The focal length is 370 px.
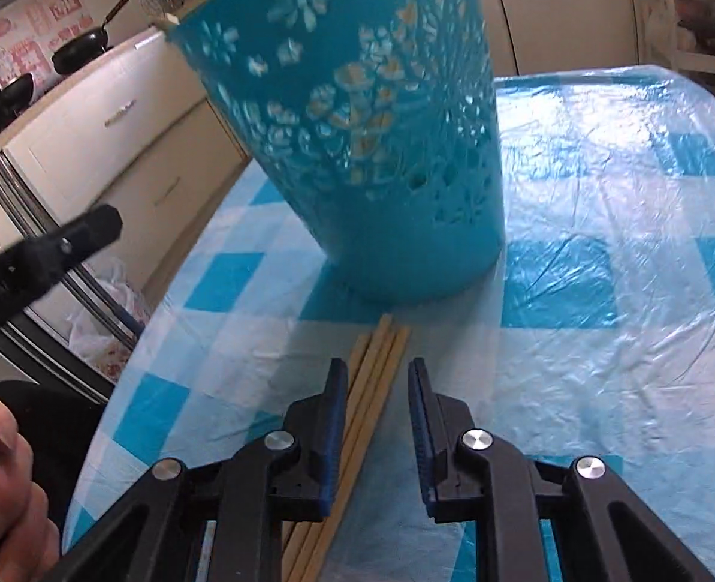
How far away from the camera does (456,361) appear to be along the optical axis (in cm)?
15.5

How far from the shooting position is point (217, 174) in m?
1.335

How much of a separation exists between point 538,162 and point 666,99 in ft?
0.544

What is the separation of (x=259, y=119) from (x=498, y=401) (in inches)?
5.38

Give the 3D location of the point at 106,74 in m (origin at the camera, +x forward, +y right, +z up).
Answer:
(0.795, -0.790, 0.654)

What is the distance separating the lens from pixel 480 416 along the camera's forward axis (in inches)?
5.28

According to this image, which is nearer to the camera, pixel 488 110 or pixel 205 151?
pixel 488 110

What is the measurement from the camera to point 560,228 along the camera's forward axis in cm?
17.7

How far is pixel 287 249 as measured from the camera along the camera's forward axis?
25.5cm

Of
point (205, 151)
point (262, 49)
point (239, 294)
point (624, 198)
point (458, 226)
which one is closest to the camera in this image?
point (262, 49)

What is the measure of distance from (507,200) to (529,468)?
0.590ft

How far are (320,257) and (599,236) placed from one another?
0.168 meters

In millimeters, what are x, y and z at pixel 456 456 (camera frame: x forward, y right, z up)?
(70, 20, -35)

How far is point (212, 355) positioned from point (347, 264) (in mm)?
108

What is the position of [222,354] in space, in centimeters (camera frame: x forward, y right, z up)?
(21.2, -8.2, -3.8)

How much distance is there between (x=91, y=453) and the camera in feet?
0.632

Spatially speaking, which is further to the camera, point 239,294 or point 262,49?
point 239,294

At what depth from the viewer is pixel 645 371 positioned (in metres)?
0.113

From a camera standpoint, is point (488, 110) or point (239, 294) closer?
point (488, 110)

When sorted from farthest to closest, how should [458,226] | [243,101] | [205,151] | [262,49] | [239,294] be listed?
[205,151] → [239,294] → [458,226] → [243,101] → [262,49]

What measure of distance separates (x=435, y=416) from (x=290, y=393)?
0.108 m

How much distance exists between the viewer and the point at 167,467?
0.065 m

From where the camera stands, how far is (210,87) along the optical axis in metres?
0.112
